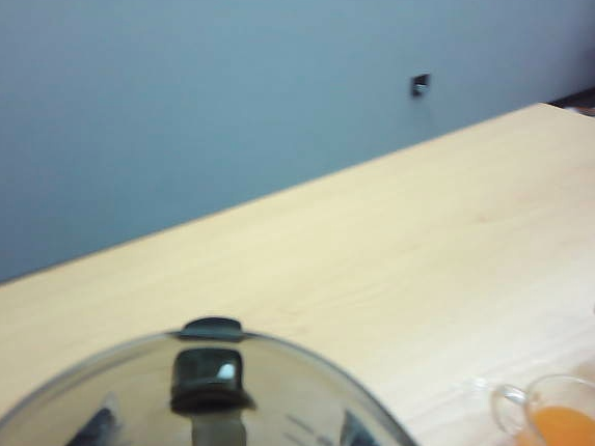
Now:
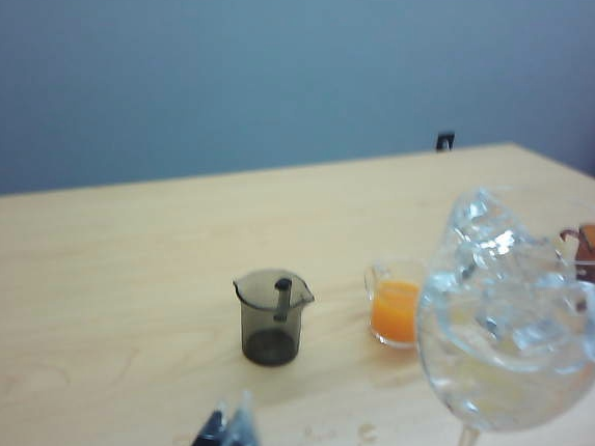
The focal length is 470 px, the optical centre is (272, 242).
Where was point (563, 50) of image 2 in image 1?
out of view
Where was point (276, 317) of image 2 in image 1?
out of view
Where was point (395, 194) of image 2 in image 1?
[439, 208]
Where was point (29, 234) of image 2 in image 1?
out of view
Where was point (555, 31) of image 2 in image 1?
out of view
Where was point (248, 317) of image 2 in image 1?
out of view
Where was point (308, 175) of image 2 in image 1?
[320, 196]
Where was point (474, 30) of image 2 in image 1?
out of view
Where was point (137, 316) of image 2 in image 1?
out of view
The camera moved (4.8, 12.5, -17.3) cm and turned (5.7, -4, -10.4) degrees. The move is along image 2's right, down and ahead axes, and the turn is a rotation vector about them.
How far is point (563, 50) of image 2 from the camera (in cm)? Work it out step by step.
Match in image 1: out of view, so can't triangulate
Estimated depth: about 216.1 cm
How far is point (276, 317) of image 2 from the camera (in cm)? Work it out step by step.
Match in image 1: out of view, so can't triangulate
Estimated depth: about 36.6 cm
